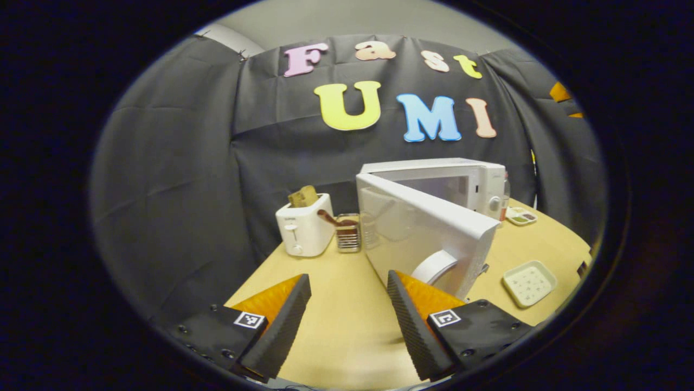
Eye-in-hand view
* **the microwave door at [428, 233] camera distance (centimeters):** 16.8
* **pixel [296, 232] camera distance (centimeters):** 49.5
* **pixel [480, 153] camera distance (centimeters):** 78.8
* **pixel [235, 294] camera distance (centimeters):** 31.9
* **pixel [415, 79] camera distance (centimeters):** 72.7
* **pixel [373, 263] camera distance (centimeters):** 40.6
